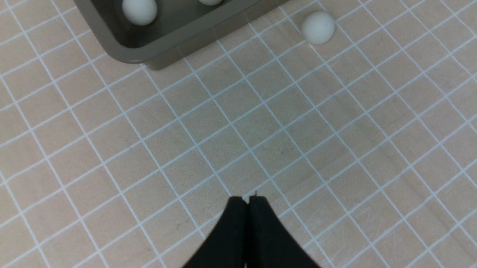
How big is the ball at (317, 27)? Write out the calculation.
Real span ≈ 3.8 cm
Edge pixels: (306, 16), (329, 39)
Span in the image = √((329 − 306)² + (39 − 16)²) = 33 px
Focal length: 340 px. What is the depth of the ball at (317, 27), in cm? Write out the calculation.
Distance from the camera = focal length × real span / span in the image = 340 × 3.8 / 33 = 39.2 cm
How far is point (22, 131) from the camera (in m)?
0.38
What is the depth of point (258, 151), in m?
0.39
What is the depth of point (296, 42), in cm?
42.8
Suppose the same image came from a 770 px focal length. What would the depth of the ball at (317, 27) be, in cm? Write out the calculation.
Distance from the camera = focal length × real span / span in the image = 770 × 3.8 / 33 = 88.7 cm
